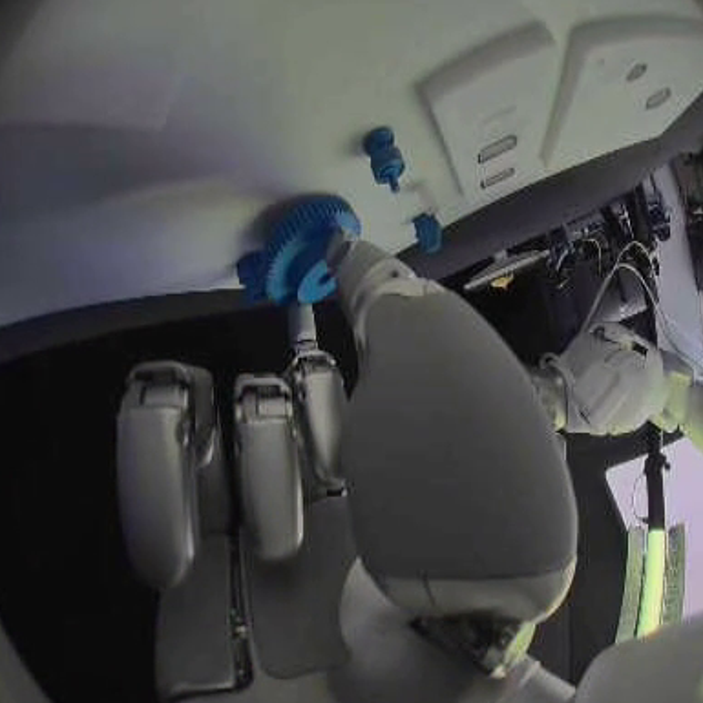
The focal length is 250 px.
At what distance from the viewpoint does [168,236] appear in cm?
8.9

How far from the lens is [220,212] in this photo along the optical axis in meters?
0.095

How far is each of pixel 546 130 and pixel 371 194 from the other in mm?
113

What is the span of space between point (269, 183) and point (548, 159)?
0.195 metres

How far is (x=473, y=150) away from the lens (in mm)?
104

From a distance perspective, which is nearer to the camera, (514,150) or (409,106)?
(409,106)

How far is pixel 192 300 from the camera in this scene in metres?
0.159

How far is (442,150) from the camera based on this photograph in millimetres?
109

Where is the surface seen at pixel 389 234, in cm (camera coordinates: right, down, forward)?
(3.3, -8.1, 20.3)

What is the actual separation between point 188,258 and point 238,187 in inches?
2.00

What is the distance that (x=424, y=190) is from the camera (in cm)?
14.7

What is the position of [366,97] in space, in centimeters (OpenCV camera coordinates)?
(0.4, -7.1, 6.8)

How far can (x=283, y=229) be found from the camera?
4.65 inches

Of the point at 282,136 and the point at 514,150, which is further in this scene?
the point at 514,150

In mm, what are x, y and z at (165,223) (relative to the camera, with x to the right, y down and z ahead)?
(-79, -43, 82)

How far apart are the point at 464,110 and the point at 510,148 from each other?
5.8cm

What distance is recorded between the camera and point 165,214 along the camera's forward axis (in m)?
0.077

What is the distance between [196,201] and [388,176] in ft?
0.258

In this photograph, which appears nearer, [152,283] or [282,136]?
[282,136]

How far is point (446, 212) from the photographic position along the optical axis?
0.192 meters

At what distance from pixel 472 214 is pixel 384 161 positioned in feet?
0.581
